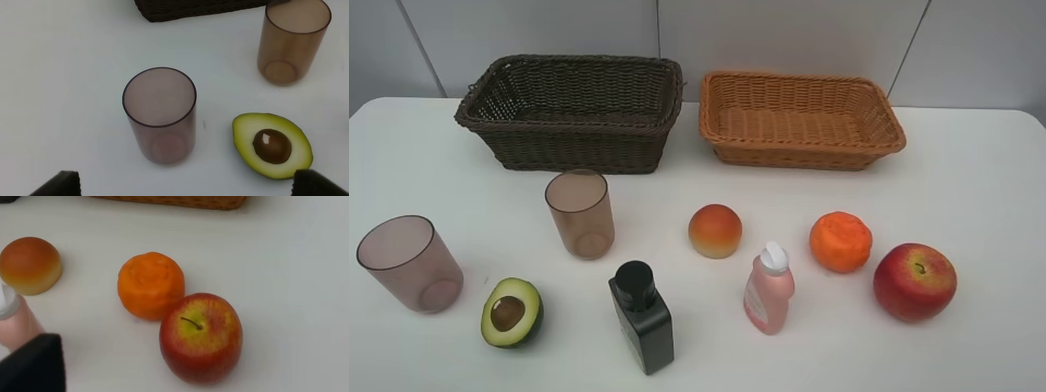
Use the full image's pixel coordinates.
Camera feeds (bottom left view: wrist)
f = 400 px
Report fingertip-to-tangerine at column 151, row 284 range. about 28.6 cm
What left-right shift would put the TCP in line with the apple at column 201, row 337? 0.7 cm to the left
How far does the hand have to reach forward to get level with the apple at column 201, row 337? about 19.0 cm
